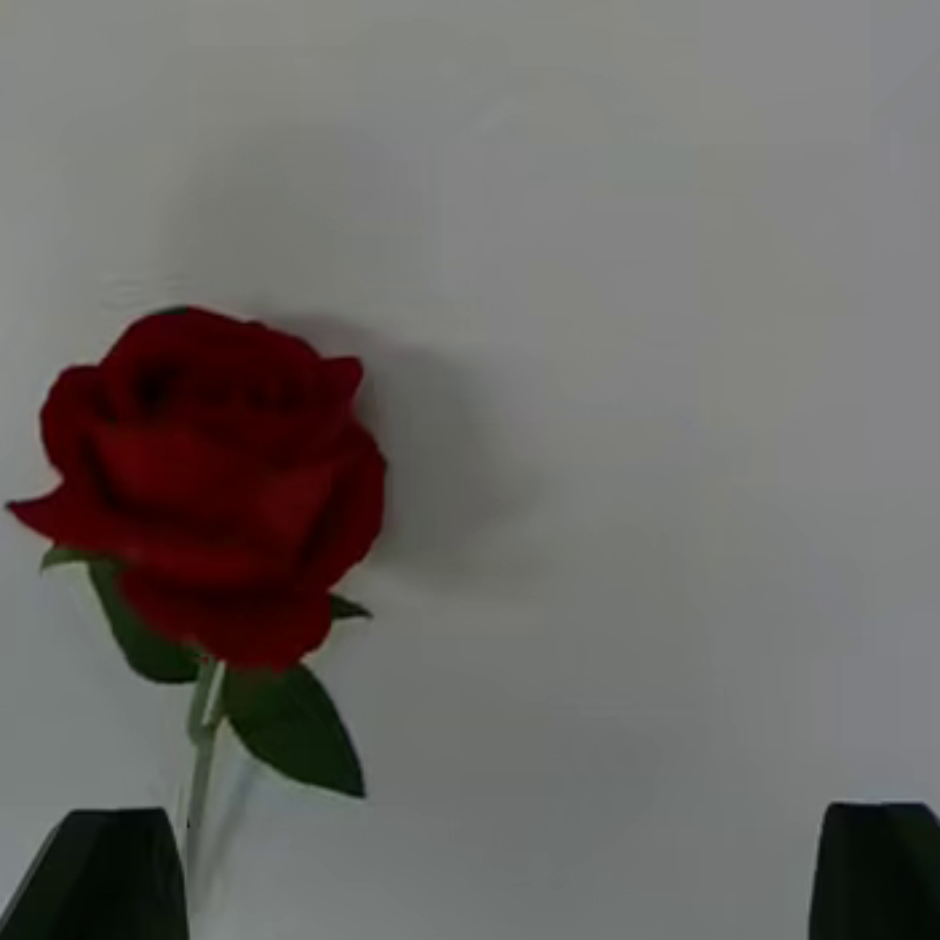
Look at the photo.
(1) If a level laser beam moves downward across the image from its top, which of the red rose located at (230, 490) or the green leaf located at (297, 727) does it cross first?
A: the red rose
B: the green leaf
Solution: A: the red rose
(2) If this photo were mirrored left to right, would the red rose located at (230, 490) end up on the right half?
A: yes
B: no
Solution: A: yes
(3) In a top-to-bottom list of what's in the photo, would the green leaf be placed ahead of the red rose located at (230, 490)?
A: yes
B: no
Solution: B: no
